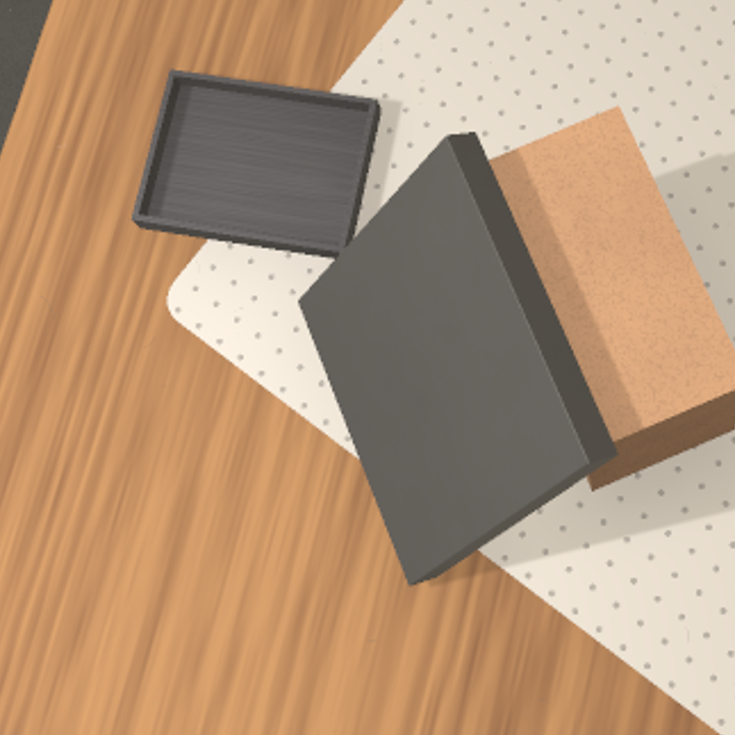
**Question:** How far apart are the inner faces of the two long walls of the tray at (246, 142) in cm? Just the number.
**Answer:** 7.6

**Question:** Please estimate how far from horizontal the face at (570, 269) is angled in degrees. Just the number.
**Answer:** 0

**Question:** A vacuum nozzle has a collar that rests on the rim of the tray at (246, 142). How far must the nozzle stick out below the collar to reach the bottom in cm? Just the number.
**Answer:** 1.2

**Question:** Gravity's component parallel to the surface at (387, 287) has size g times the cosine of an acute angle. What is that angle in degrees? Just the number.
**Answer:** 37

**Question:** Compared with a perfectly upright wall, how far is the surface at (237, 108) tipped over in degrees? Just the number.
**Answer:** 90

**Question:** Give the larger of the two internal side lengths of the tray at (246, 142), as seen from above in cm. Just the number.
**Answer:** 10.4

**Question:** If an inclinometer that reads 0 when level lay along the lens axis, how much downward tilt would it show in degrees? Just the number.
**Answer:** 74

